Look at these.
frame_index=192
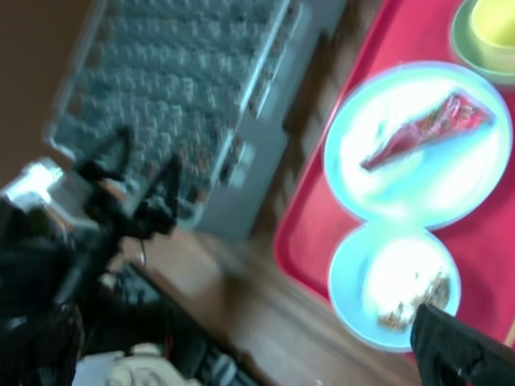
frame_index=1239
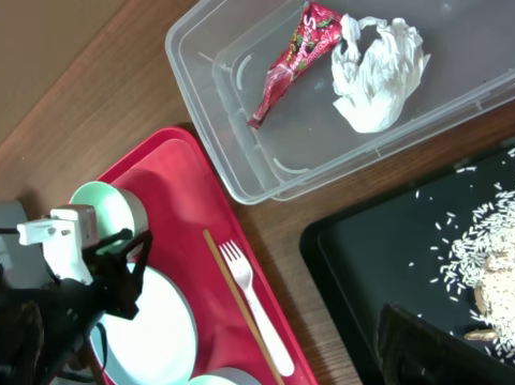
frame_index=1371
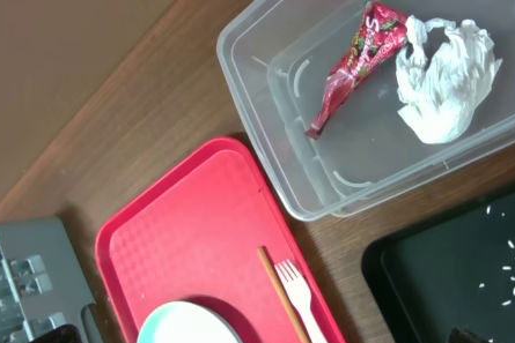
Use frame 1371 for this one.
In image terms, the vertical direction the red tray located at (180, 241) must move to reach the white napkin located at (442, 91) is up.
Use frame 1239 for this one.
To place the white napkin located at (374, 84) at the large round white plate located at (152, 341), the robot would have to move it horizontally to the left in the image.
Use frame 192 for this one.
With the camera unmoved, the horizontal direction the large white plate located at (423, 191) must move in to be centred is left.
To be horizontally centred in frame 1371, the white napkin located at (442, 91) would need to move left.
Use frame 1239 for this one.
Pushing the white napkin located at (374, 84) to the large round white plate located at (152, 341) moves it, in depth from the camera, farther
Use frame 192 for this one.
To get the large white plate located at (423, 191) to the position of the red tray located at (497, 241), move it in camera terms 4.9 centimetres to the right, 4.8 centimetres down and 4.4 centimetres back.
